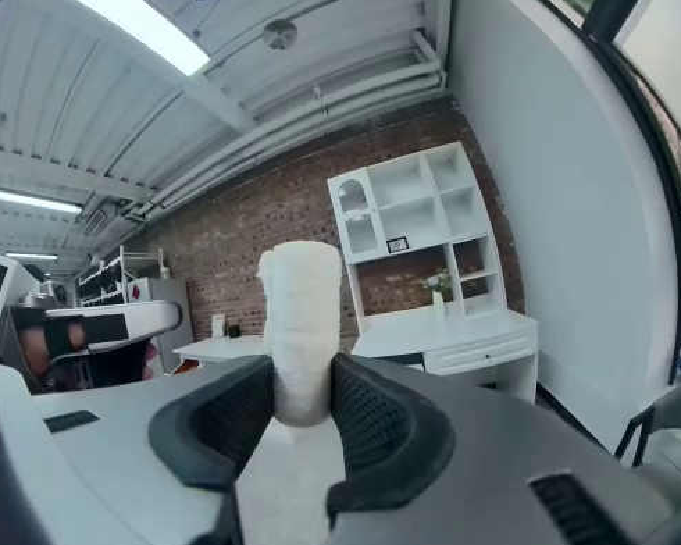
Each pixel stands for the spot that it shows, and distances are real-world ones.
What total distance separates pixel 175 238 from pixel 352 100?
2.735 metres

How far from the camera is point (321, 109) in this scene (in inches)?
57.91

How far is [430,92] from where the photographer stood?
1394 millimetres

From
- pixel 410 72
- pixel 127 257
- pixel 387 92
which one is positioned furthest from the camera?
pixel 127 257

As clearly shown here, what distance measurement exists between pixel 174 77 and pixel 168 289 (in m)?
2.130

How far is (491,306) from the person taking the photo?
1.358 m

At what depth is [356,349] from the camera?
123.2cm

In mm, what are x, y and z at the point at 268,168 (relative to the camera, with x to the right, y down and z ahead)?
(-734, -1089, 1946)

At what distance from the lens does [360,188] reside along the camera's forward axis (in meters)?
1.422

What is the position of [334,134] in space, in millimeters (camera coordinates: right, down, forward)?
(-25, -1329, 1773)

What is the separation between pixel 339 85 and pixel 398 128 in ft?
2.328

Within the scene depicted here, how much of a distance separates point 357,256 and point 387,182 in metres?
0.693

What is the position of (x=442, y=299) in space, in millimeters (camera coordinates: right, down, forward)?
(732, 201, 1474)

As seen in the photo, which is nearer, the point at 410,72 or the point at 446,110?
the point at 410,72

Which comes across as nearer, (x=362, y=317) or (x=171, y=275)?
(x=362, y=317)

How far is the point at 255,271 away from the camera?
6.576 feet

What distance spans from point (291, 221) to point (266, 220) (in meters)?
0.288

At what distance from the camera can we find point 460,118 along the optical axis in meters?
1.504

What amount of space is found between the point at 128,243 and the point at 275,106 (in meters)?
3.696

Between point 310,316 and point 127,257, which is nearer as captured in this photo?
point 310,316

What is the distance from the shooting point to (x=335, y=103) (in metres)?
1.451

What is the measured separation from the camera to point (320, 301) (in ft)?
0.341

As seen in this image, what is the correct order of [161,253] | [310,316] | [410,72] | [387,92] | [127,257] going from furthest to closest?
[161,253] > [127,257] > [387,92] > [410,72] > [310,316]
